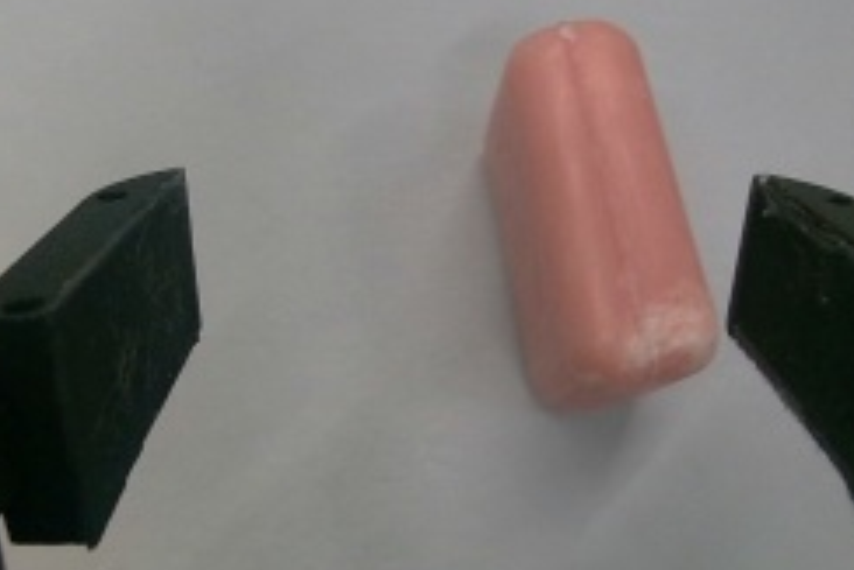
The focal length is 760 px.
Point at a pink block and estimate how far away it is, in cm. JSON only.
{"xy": [589, 239], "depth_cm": 14.6}
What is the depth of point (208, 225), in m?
0.20
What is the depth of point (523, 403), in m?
0.19
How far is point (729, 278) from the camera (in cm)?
20.0
